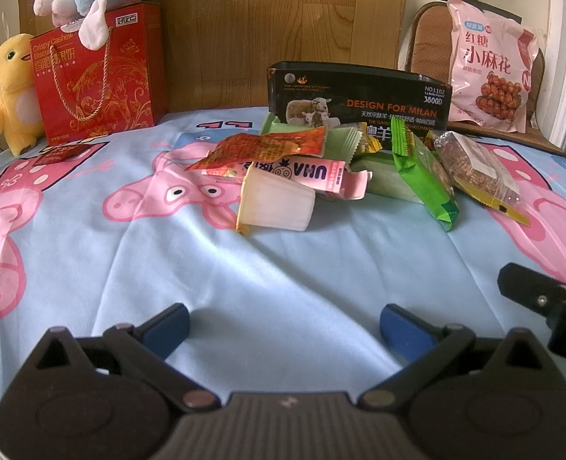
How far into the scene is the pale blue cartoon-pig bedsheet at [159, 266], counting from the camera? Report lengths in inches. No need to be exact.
7

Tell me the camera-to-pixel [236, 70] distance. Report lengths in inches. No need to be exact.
19

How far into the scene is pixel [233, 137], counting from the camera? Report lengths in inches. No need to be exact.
8

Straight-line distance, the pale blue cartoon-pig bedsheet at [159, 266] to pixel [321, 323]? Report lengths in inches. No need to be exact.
4

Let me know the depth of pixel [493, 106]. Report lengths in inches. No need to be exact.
16

